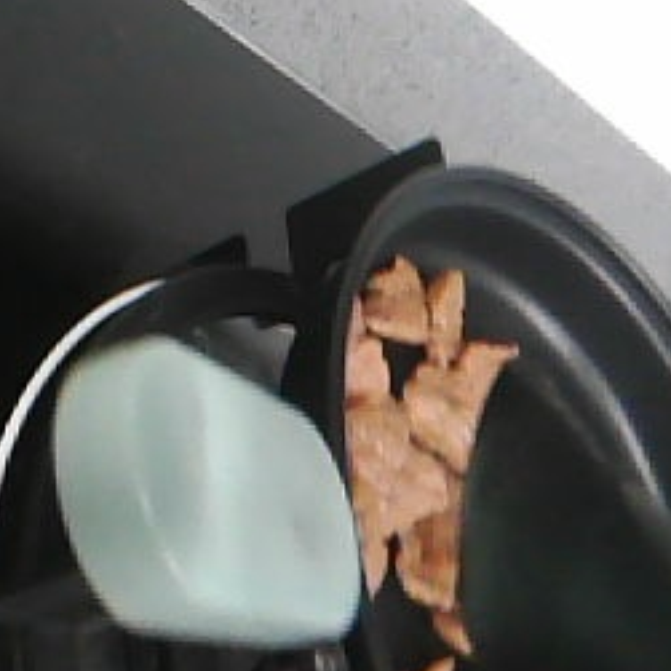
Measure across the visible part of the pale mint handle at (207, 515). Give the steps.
True size: about 3.1 cm
Opposite edges: (207, 359), (207, 640)
Size in the image = 640 - 359 = 281 px
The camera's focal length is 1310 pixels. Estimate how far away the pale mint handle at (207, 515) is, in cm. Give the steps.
Distance = focal length * true size / size in the image = 1310 * 3.1 / 281 = 14.5 cm
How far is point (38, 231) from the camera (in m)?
0.306
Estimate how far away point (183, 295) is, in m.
0.305
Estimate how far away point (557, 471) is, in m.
0.101
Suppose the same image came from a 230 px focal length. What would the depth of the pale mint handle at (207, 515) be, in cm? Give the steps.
Distance = focal length * true size / size in the image = 230 * 3.1 / 281 = 2.5 cm
